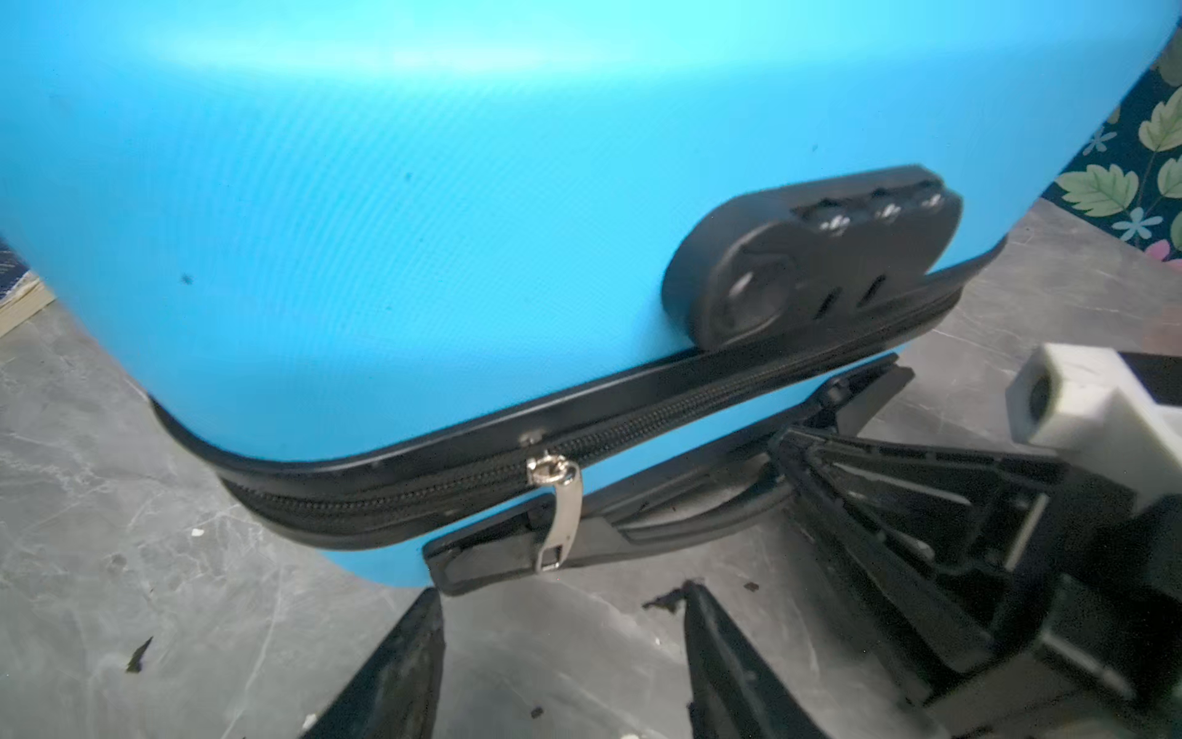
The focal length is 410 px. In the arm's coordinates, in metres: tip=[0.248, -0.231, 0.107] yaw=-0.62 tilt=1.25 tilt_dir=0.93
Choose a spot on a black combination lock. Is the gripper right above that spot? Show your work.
Black combination lock: pixel (813, 249)
Spot straight below the gripper: (554, 695)
Offset right in the picture ≈ 0.044 m
Offset up in the picture ≈ 0.043 m
Picture right, in the arm's axes = (cos(yaw), sin(yaw)) = (cos(-0.62), sin(-0.62)) = (0.814, -0.581)
Picture up, in the arm's axes = (-sin(yaw), cos(yaw)) = (0.581, 0.814)
Move = offset right × picture right + offset up × picture up = 0.044 × (0.814, -0.581) + 0.043 × (0.581, 0.814) = (0.061, 0.009) m
New position = tip + move = (0.248, -0.231) + (0.061, 0.009) = (0.309, -0.222) m
Length of the move = √(0.061² + 0.009²) = 0.062 m
Lined up (within 0.02 m)? 0.062 ≥ 0.02, so no
